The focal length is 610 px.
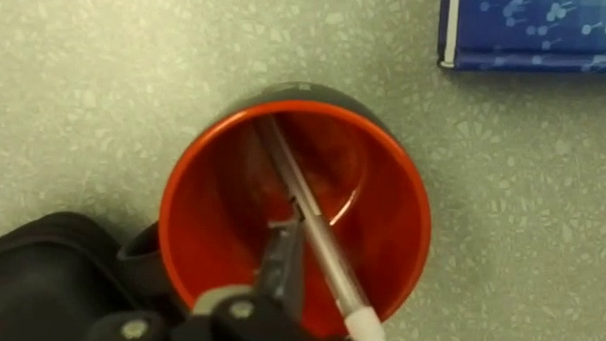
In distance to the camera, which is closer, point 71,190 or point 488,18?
point 488,18

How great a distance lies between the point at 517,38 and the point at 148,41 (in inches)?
6.00

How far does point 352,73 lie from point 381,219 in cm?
6.8

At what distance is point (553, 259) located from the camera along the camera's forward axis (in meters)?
0.293

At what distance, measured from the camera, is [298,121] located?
26.6cm

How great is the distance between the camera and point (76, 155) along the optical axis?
28.3 centimetres

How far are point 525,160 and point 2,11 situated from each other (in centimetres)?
23.7

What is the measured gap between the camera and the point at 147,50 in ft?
0.880

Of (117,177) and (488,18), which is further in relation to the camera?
(117,177)

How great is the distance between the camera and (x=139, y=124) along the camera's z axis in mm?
278

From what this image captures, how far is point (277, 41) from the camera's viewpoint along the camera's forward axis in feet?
0.872

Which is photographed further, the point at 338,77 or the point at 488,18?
the point at 338,77

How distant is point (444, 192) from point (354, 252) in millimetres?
60

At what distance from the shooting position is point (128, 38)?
0.267m

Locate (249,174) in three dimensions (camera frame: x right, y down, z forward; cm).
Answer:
(-2.3, 0.2, 27.0)

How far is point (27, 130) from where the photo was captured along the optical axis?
0.280 m

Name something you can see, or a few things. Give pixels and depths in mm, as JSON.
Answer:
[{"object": "mug", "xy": [426, 218], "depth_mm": 197}, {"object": "pen", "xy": [330, 254], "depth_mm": 220}]

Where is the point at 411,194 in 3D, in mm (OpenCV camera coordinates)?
(36, 8, 202)
